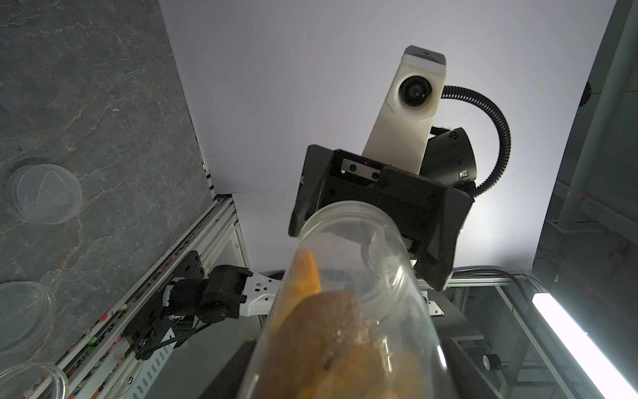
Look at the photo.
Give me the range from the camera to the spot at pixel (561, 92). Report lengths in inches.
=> Depth: 22.4 in.
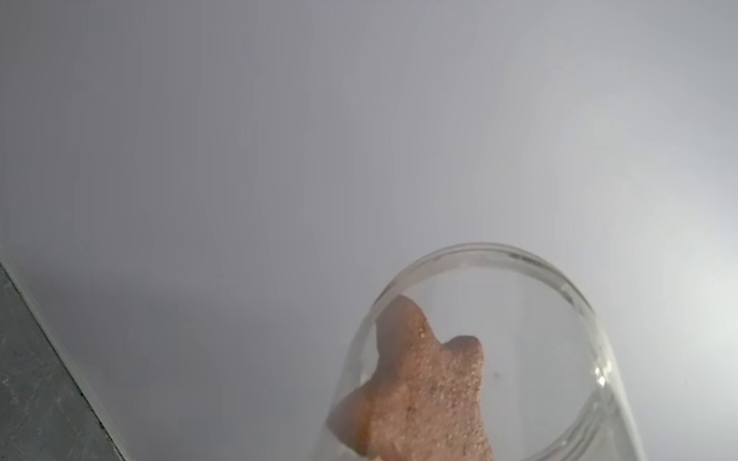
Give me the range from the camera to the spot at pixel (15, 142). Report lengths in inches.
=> Depth: 28.7 in.
